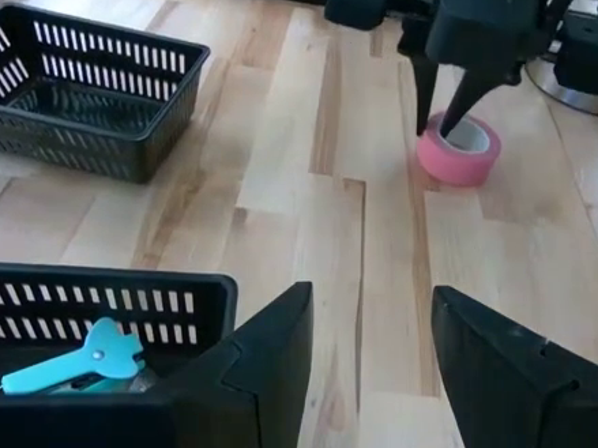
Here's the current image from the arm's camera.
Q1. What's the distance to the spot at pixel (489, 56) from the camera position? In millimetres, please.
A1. Roughly 220 mm

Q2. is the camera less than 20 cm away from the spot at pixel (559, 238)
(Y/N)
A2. N

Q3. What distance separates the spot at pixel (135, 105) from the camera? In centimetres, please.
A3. Roughly 35.6 cm

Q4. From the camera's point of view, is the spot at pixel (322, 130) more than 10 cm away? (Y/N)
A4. Y

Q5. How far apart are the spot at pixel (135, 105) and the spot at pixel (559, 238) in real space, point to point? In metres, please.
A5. Roughly 0.337 m

